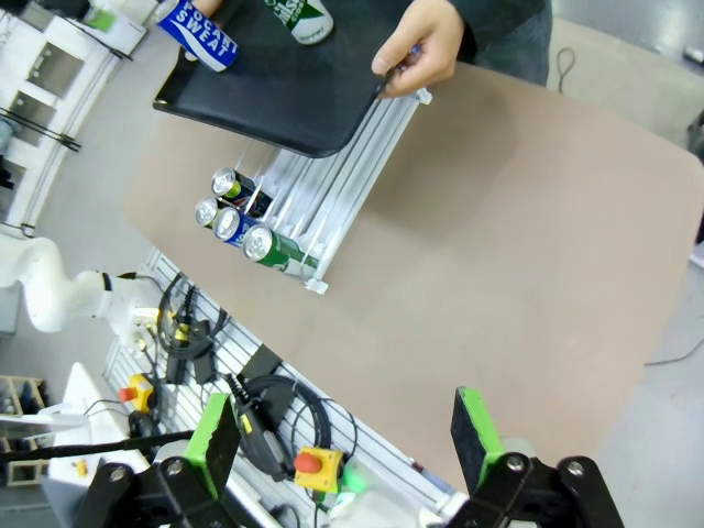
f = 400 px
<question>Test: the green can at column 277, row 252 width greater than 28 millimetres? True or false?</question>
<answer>true</answer>
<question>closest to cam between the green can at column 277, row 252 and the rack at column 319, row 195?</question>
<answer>green can</answer>
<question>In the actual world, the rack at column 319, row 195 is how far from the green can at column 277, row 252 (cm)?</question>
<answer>18</answer>
